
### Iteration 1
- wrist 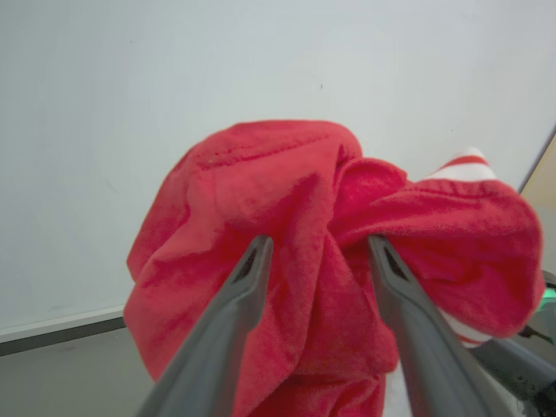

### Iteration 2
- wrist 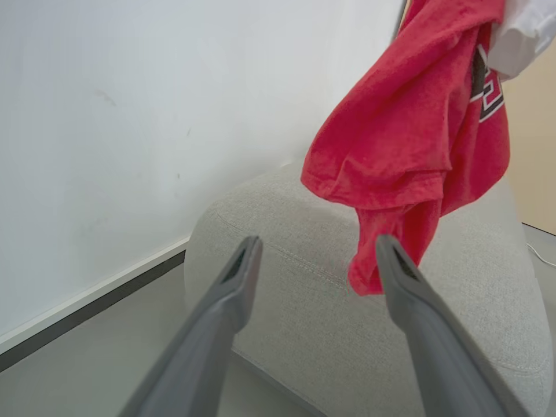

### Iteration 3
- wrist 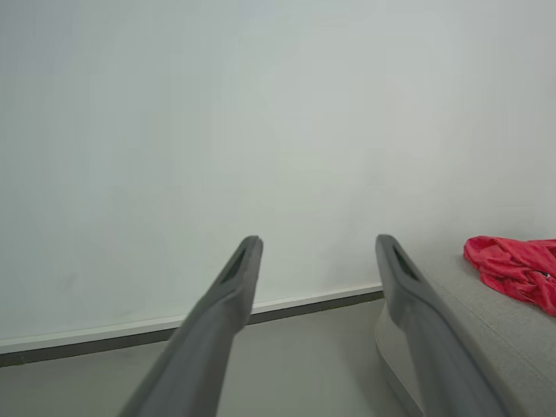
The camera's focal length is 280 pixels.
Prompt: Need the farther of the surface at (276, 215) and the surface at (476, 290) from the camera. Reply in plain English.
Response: It's the surface at (276, 215).

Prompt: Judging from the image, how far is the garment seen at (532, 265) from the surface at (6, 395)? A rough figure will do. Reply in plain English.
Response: Estimated: 1.00m.

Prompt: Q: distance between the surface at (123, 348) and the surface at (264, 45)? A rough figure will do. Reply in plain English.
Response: It comes to 0.70m.

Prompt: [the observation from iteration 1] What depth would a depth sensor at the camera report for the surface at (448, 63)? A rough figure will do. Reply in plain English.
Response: Looks like 0.75m.

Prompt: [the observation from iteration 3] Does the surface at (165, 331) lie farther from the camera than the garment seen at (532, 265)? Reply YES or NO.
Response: YES

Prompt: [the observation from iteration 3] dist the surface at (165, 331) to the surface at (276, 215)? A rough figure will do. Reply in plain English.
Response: I get 0.38m.

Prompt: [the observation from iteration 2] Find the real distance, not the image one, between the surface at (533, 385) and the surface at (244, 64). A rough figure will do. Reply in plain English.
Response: Approximately 0.79m.

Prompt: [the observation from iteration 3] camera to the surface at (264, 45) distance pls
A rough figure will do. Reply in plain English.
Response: 0.48m.

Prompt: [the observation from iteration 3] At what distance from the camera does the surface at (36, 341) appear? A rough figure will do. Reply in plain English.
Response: I'd estimate 0.59m.

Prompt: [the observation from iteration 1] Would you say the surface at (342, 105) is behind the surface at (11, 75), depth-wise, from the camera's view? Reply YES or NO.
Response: YES

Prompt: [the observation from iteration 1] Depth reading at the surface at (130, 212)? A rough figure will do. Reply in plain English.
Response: Somewhere near 0.59m.

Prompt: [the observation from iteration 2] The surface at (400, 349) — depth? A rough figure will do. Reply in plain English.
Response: Its depth is about 0.31m.

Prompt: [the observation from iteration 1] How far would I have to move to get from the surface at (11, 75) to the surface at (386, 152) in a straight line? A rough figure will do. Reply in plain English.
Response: Approximately 0.80m.

